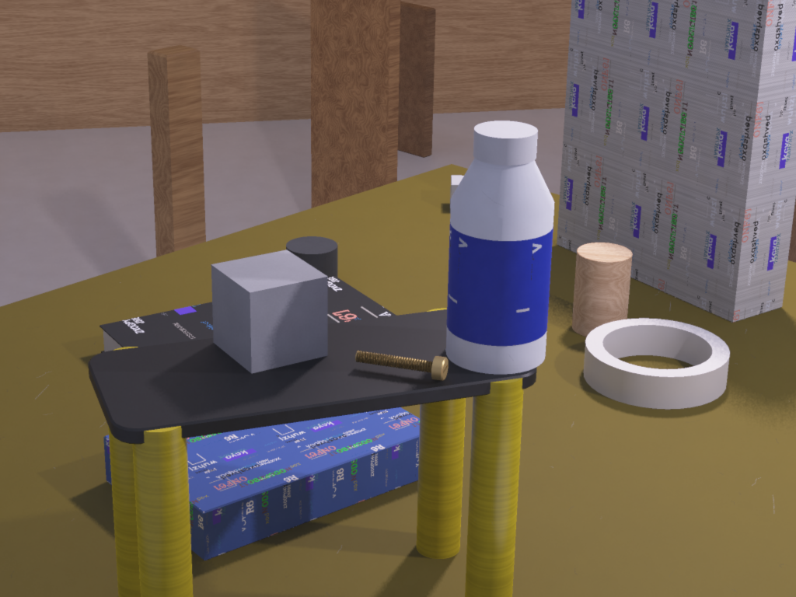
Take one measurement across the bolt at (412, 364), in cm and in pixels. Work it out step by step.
Physical size ≈ 4.7 cm
Edge pixels: (355, 356), (447, 369)
Size in pixels = √((447 - 355)² + (369 - 356)²) = 93 px
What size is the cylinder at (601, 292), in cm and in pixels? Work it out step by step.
Physical size ≈ 6.2 cm
Edge pixels: (599, 326), (605, 243)
Size in pixels = √((605 - 599)² + (326 - 243)²) = 83 px
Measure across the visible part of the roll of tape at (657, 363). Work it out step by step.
Physical size ≈ 9.7 cm
Edge pixels: (584, 355), (727, 371)
Size in pixels = √((727 - 584)² + (371 - 355)²) = 144 px
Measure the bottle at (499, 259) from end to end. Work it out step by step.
Physical size ≈ 12.2 cm
Edge pixels: (494, 373), (506, 121)
Size in pixels = √((506 - 494)² + (373 - 121)²) = 252 px
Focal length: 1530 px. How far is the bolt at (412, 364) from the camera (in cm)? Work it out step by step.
Depth = focal length · physical size / size in pixels = 1530 · 4.7 / 93 = 77.3 cm
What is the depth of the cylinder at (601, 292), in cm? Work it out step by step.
Depth = focal length · physical size / size in pixels = 1530 · 6.2 / 83 = 114.3 cm
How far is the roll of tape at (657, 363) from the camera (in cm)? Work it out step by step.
Depth = focal length · physical size / size in pixels = 1530 · 9.7 / 144 = 103.1 cm
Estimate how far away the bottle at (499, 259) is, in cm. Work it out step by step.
Depth = focal length · physical size / size in pixels = 1530 · 12.2 / 252 = 74.1 cm
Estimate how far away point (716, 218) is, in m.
1.16
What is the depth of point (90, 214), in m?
3.76
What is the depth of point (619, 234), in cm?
125.3
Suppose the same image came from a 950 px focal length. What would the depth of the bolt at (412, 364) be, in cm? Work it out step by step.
Depth = focal length · physical size / size in pixels = 950 · 4.7 / 93 = 48.0 cm
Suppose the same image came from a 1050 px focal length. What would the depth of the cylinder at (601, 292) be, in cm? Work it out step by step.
Depth = focal length · physical size / size in pixels = 1050 · 6.2 / 83 = 78.4 cm
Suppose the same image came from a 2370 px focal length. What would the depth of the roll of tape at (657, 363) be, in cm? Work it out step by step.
Depth = focal length · physical size / size in pixels = 2370 · 9.7 / 144 = 159.6 cm
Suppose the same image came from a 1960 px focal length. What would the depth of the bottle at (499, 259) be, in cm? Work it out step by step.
Depth = focal length · physical size / size in pixels = 1960 · 12.2 / 252 = 94.9 cm
